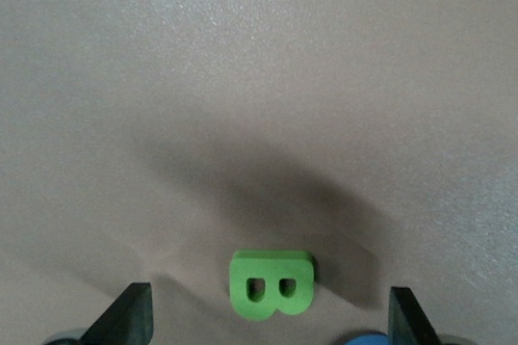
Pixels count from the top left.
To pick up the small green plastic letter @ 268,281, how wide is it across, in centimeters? about 3.0 cm
